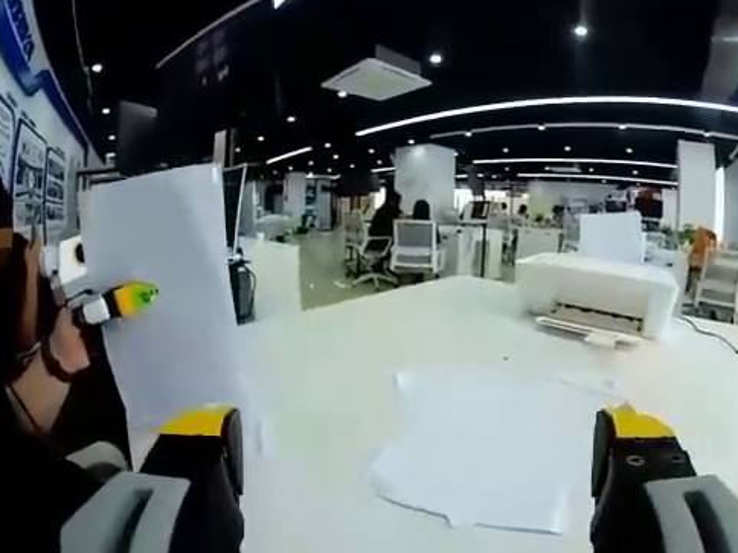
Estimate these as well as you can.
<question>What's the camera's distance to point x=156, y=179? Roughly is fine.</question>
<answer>~23 centimeters</answer>
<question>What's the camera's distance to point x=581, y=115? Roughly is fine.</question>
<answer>~377 centimeters</answer>
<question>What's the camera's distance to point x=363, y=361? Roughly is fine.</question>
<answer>~55 centimeters</answer>
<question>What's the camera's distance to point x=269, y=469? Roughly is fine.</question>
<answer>~29 centimeters</answer>
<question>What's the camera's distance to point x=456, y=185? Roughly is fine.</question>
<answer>~536 centimeters</answer>
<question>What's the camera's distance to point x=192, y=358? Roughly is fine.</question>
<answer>~27 centimeters</answer>
